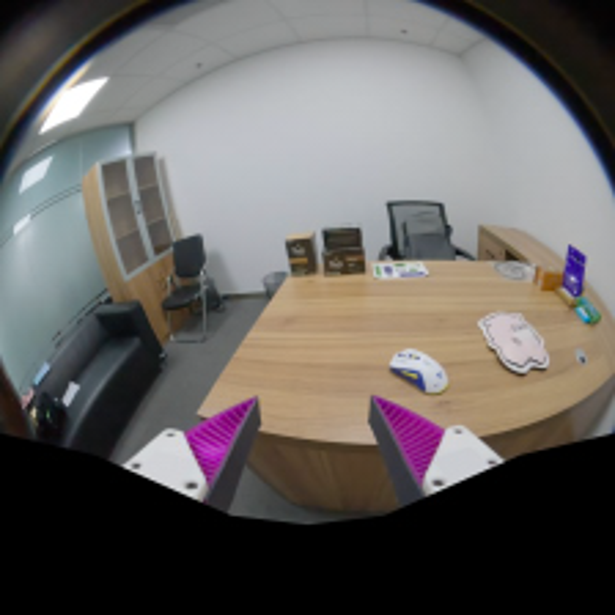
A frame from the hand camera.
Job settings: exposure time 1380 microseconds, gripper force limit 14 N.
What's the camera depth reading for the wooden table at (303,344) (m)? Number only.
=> 0.56
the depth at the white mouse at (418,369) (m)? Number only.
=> 0.39
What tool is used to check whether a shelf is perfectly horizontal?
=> A spirit level.
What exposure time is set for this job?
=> The exposure time is set to 1380 microseconds.
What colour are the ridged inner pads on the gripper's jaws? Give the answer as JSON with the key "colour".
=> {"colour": "magenta"}
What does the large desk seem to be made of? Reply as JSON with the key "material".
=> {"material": "wood"}
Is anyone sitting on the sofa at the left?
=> No, nobody is.
